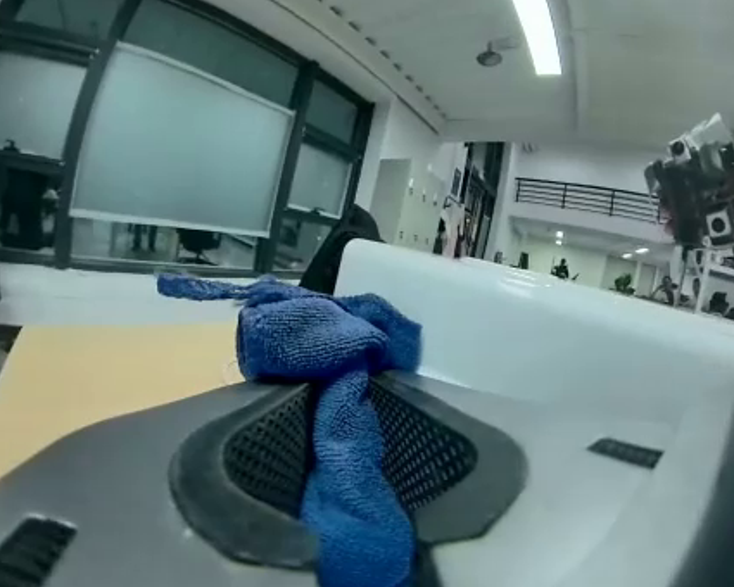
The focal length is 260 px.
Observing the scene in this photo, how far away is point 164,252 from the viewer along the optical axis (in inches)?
71.29

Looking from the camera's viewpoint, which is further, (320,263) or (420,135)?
(420,135)

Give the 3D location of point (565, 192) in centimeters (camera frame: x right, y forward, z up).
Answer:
(606.5, 654.6, 277.3)

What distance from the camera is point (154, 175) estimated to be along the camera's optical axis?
1487mm

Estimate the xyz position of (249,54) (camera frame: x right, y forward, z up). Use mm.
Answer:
(-1053, 1619, 2150)

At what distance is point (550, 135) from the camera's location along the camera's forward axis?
8.456 ft

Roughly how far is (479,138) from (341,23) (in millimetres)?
2433

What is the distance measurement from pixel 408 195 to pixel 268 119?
5.240ft

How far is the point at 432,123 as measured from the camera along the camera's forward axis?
3212 mm

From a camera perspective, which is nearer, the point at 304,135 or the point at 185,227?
the point at 185,227

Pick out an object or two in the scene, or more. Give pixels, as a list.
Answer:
- blue cloth (325,389)

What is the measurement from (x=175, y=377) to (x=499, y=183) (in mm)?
8270

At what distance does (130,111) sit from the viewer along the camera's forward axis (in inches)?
45.44

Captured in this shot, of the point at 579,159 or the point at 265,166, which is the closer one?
the point at 265,166

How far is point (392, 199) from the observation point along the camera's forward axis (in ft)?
8.612

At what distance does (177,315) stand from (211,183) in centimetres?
112.6

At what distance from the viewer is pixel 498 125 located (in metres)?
2.953

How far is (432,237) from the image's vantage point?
3.238 m
